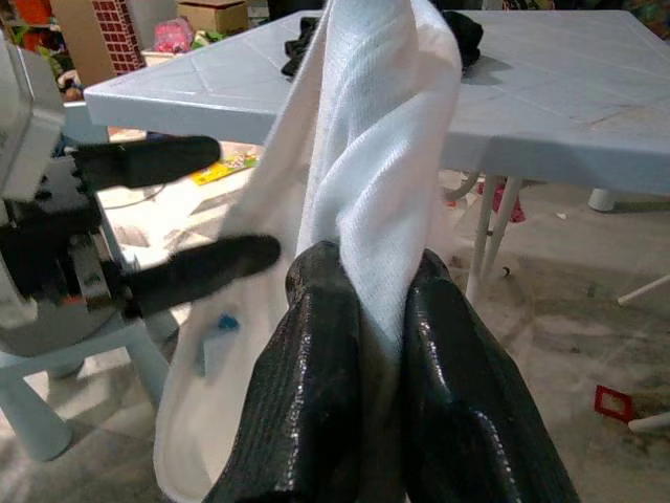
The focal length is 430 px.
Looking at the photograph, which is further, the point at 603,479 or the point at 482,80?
the point at 603,479

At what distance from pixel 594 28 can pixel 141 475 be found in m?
1.314

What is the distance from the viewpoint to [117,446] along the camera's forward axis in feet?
3.124

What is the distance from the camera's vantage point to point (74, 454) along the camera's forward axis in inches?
37.19

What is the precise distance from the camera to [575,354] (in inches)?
41.41

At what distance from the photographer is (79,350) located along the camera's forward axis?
833 millimetres

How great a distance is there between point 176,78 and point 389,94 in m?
0.630

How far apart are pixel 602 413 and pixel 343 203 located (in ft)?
3.588

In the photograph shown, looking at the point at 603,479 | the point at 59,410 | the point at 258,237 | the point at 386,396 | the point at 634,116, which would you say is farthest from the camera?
the point at 59,410

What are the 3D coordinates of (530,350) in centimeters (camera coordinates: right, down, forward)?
(49.2, 25.8, 106.9)

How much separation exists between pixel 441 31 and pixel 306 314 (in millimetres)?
78

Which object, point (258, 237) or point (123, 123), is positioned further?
point (123, 123)

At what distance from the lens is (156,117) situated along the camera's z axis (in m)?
0.545

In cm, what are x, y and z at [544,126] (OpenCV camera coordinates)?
(21.5, -12.4, 43.5)

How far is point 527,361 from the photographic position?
1.045 m

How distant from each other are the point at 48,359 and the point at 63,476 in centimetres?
29.1

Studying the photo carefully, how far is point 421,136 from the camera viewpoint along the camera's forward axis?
3.21 inches

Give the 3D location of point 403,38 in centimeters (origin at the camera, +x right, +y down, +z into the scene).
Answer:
(1.5, -4.4, 9.0)

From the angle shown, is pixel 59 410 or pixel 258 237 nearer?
pixel 258 237

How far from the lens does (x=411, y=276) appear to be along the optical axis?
7.1 centimetres

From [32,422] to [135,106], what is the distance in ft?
2.452

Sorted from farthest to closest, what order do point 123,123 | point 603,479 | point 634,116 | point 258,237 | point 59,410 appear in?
point 59,410 → point 603,479 → point 123,123 → point 634,116 → point 258,237

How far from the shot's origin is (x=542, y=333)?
1.108 m
